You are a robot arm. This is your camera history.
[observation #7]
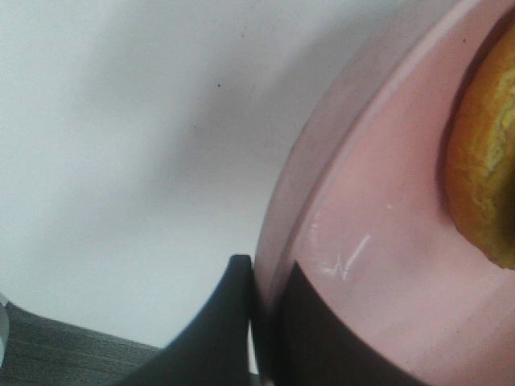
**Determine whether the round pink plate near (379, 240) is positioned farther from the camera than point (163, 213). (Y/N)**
N

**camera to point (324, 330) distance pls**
3.1 in

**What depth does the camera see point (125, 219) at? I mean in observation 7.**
7.5 in

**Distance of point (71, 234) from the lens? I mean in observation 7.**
7.1 in

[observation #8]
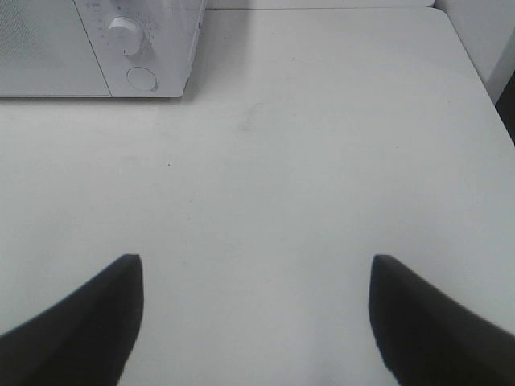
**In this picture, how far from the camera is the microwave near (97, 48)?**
18.3 in

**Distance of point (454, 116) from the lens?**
19.7 in

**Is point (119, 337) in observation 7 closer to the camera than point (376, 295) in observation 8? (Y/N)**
N

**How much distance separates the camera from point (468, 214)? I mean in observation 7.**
4.7 in

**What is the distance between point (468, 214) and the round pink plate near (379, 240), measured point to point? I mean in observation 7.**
1.1 in

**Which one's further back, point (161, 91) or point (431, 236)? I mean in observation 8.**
point (161, 91)

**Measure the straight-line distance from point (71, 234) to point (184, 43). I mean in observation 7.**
3.9 in

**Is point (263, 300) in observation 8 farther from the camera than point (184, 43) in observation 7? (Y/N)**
Y

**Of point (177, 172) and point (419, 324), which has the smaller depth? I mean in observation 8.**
point (419, 324)

